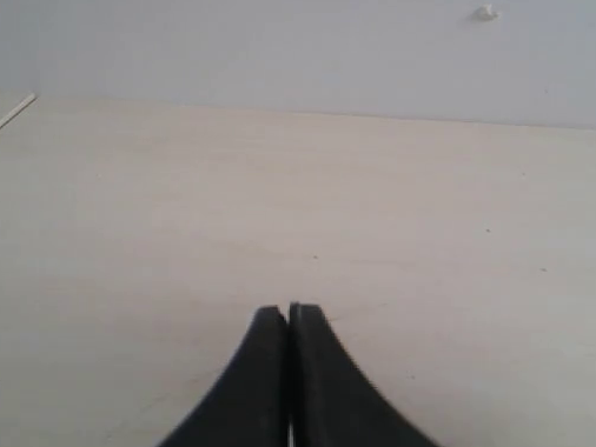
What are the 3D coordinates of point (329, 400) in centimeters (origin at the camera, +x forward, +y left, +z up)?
(8.2, -0.4, -2.4)

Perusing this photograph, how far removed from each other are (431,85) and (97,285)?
42.9cm

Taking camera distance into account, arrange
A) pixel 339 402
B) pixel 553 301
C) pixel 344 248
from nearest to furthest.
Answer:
pixel 339 402 → pixel 553 301 → pixel 344 248

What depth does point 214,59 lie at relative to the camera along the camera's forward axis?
0.646m

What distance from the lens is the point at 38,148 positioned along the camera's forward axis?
0.581 m

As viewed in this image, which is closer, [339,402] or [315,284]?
[339,402]

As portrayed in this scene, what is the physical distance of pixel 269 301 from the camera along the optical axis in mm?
408

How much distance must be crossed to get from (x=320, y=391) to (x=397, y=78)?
60.7 centimetres

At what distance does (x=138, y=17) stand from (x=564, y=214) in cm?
47.2

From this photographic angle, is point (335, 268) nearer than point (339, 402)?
No

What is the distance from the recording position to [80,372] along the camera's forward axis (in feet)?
1.152

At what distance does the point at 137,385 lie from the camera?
345 mm

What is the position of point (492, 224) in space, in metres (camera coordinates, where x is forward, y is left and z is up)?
(0.499, -0.165, 0.000)

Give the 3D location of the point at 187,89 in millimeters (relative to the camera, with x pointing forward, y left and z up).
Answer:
(671, 129, 157)

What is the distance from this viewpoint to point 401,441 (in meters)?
0.071

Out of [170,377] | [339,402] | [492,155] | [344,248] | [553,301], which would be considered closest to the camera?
[339,402]

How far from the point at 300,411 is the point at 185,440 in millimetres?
24

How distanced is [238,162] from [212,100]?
0.466 feet

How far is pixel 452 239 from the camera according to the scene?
477 millimetres

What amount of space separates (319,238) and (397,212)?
0.082 m

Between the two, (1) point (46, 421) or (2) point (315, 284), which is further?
(2) point (315, 284)

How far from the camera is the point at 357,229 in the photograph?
0.483 meters

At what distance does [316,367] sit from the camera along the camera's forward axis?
0.091 metres
